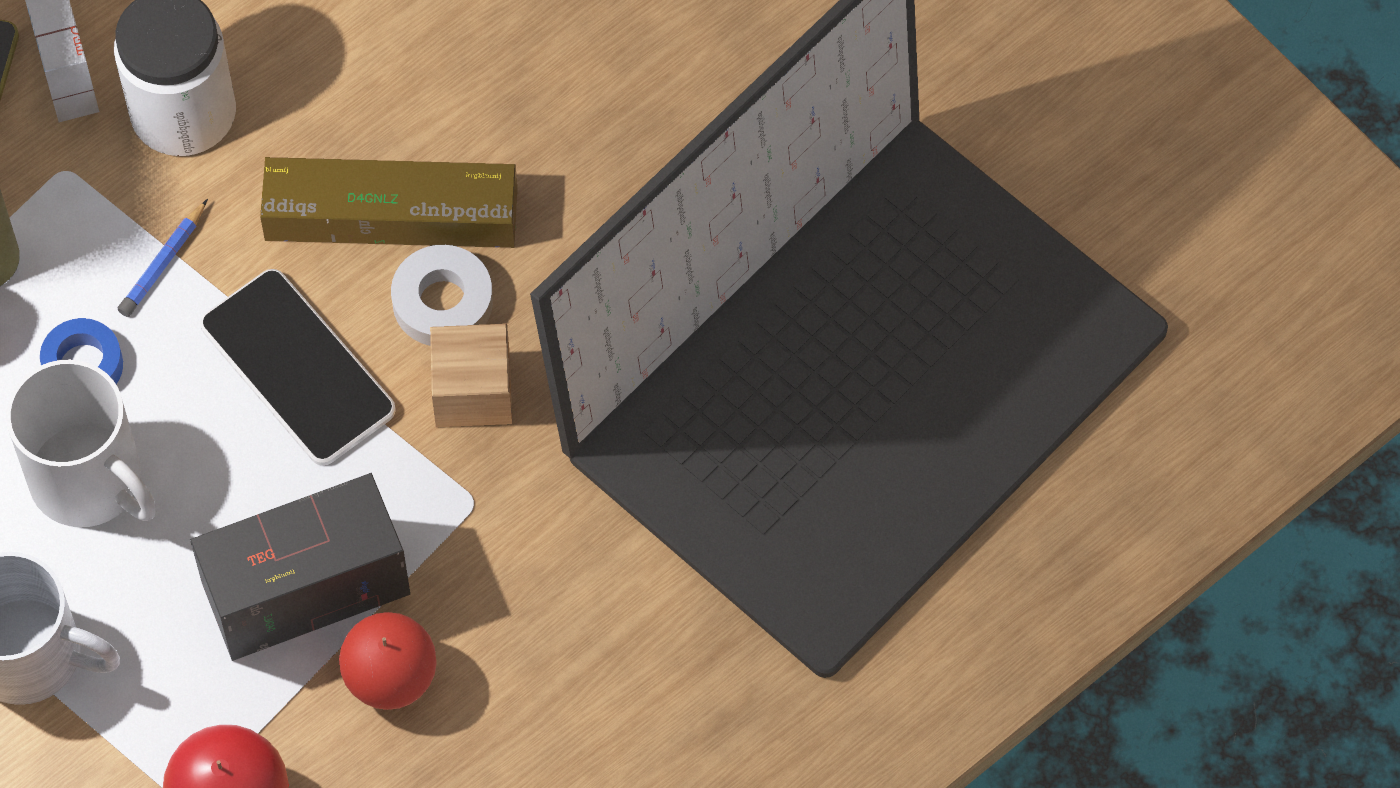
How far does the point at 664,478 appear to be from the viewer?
2959 millimetres

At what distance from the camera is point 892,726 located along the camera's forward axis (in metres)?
2.898

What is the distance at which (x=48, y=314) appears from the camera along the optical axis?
3022mm

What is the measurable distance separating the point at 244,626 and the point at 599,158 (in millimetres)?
445

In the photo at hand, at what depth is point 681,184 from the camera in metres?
2.833

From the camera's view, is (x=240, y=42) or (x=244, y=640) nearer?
(x=244, y=640)

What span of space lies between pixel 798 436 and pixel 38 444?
0.520 metres

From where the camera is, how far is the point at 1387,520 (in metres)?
3.713

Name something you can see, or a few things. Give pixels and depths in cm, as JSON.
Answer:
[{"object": "box", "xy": [62, 58], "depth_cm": 302.3}, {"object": "pencil", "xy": [160, 262], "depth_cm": 302.8}]

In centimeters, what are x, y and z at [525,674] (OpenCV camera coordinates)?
(-11.7, 18.8, 291.3)

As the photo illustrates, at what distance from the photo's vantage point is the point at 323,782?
2.880m

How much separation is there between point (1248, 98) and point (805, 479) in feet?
1.444

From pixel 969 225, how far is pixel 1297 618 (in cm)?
77.4

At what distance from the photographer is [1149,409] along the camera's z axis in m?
2.995

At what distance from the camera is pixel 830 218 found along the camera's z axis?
3.043 meters

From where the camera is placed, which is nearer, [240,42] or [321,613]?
[321,613]

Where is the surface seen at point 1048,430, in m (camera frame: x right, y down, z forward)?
(0.239, 0.025, 2.975)
